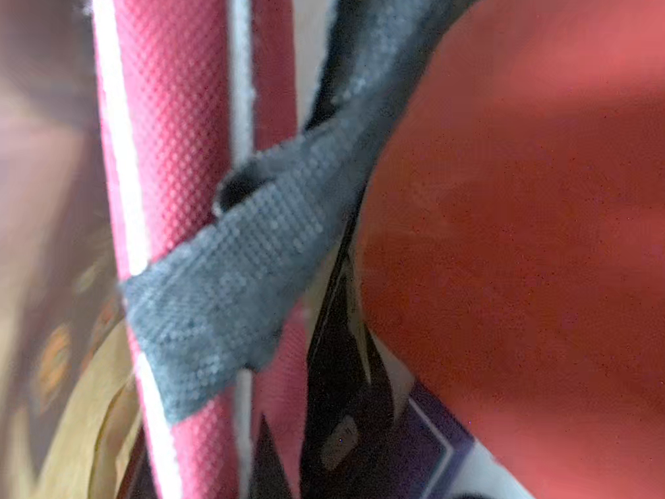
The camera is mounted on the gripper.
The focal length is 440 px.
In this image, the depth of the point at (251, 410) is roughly 71 millimeters.
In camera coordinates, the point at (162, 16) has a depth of 48 millimeters.
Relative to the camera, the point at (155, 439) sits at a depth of 61 millimeters.
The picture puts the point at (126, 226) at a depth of 56 millimeters.
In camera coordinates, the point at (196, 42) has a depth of 50 millimeters.
